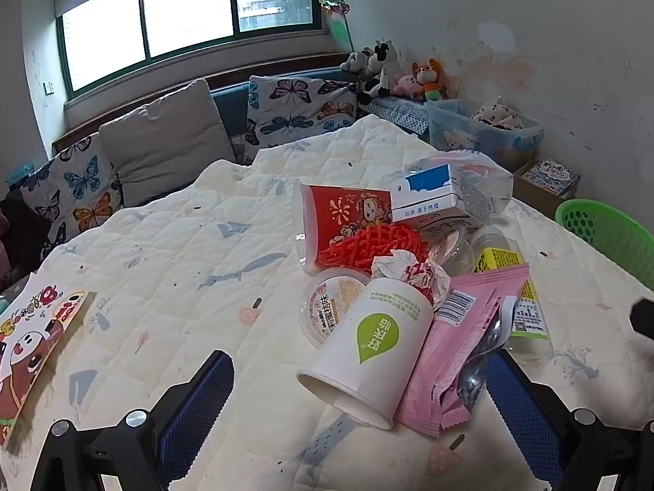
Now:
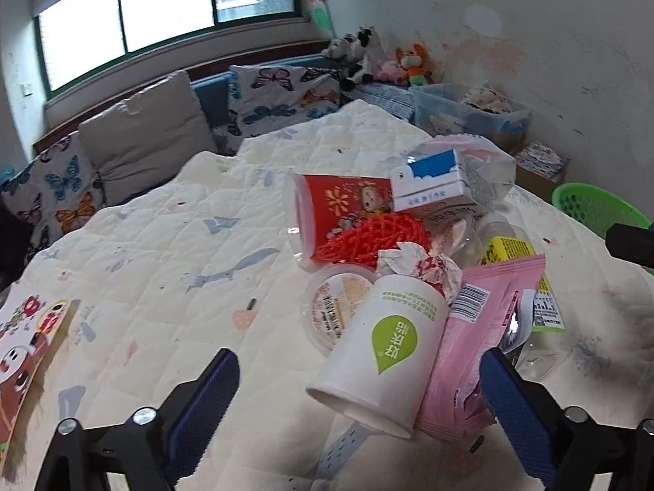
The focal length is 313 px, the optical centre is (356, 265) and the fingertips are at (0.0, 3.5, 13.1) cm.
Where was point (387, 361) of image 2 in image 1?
[368, 353]
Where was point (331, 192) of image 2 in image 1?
[335, 202]
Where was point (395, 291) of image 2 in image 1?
[382, 292]
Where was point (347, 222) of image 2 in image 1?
[348, 230]
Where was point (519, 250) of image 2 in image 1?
[509, 260]
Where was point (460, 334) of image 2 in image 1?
[444, 335]
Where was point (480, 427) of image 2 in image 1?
[456, 422]
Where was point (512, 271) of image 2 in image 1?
[498, 279]
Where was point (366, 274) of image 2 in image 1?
[362, 278]
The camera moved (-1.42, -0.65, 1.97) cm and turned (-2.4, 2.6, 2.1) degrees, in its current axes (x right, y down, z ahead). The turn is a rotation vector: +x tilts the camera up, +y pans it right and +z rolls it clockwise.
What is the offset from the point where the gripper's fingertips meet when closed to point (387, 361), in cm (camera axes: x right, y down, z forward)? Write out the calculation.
Match in image 1: (368, 353)
Lens distortion: small
Without the rotation = (368, 353) rotated by (2.4, -2.6, -2.1) degrees = (357, 339)
Shift in x = 357 − 387 = -30 px
Pixels from centre = 357 − 356 = 1 px
Depth = (focal length × move right − pixels from centre × move ahead) ÷ shift = (313 × (-1.42) − 1 × 1.97) ÷ (-30) = (-444.46 − 1.97) ÷ (-30) = -446.43 ÷ (-30) = 14.9 cm
Right of the camera ≈ 1.5 cm
Down from the camera ≈ 4.8 cm
From the fingertips = (right, down, depth) − fingertips = (1.5, 4.8, 14.9) − (0.0, 3.5, 13.1) = (1.5, 1.3, 1.8) cm
If I closed now, would that point be between the fingertips? maybe
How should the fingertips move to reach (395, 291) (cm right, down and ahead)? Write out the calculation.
Match in image 1: (382, 292)
Lens distortion: small
Without the rotation = (382, 292) rotated by (2.4, -2.6, -2.1) degrees = (368, 278)
Shift in x = 368 − 395 = -27 px
Pixels from centre = 368 − 356 = 12 px
Depth = (focal length × move right − pixels from centre × move ahead) ÷ shift = (313 × (-1.42) − 12 × 1.97) ÷ (-27) = (-444.46 − 23.64) ÷ (-27) = -468.1 ÷ (-27) = 17.3 cm
Right of the camera = (x − centre x) × depth ÷ focal length = (395 − 356) × 17.3 ÷ 313 = 2.2 cm
Down from the camera = (y − centre y) × depth ÷ focal length = (291 − 265) × 17.3 ÷ 313 = 1.4 cm
From the fingertips = (right, down, depth) − fingertips = (2.2, 1.4, 17.3) − (0.0, 3.5, 13.1) = (2.2, -2.1, 4.2) cm
If I closed now, would that point be between the fingertips? no
